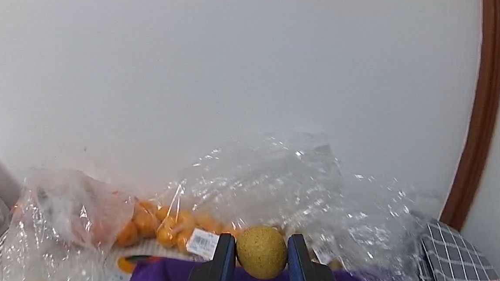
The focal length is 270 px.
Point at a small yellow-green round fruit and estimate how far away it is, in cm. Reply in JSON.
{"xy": [261, 249], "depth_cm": 11.1}
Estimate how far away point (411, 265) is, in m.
0.360
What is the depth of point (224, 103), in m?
0.434
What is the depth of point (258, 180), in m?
0.435
